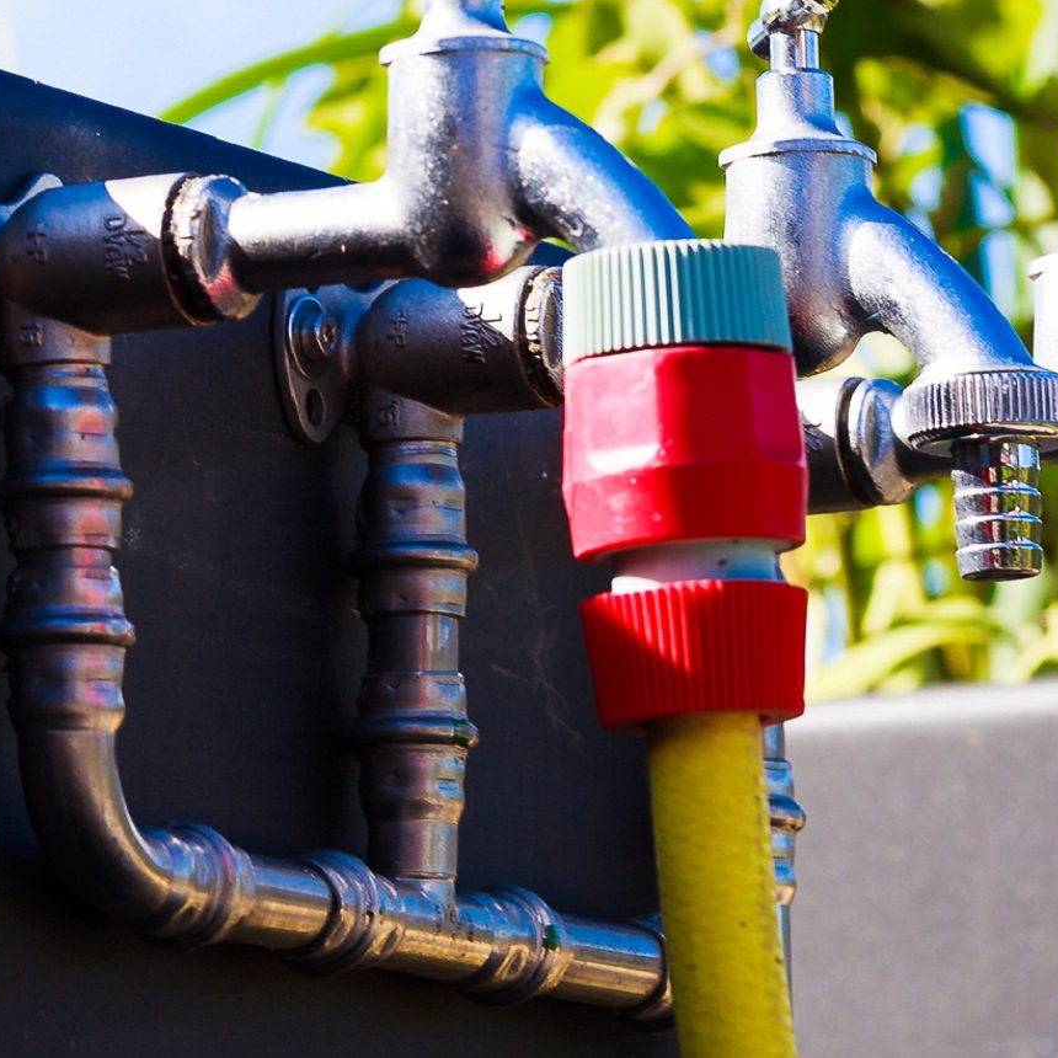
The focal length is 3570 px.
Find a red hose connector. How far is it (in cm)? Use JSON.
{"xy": [684, 477], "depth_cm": 55.1}
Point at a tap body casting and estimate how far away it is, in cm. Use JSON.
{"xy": [888, 298], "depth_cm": 65.5}
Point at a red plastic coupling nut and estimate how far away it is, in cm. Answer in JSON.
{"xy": [682, 449], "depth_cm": 55.1}
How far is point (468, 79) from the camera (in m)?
0.61
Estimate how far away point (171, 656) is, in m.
0.67
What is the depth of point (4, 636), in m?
0.61
